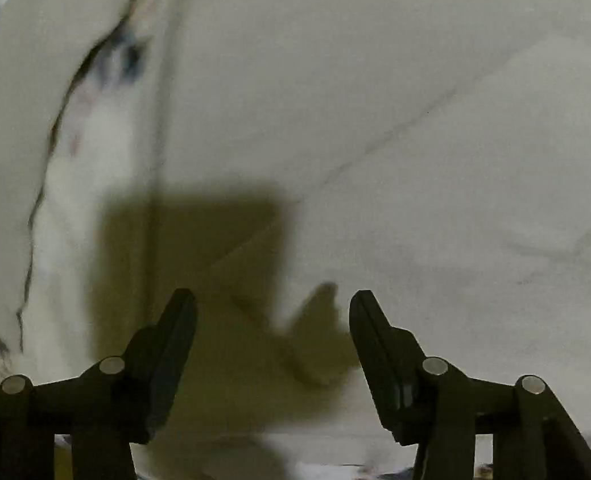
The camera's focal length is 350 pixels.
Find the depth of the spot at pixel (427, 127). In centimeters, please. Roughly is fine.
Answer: Depth: 14 cm.
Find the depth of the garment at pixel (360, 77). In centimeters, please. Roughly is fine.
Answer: Depth: 14 cm.
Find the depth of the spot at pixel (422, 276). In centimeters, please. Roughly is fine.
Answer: Depth: 15 cm.
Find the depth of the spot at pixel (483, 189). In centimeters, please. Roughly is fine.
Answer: Depth: 14 cm.
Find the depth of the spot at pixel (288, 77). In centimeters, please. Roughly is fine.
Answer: Depth: 14 cm.
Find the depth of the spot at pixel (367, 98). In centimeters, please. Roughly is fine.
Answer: Depth: 14 cm.
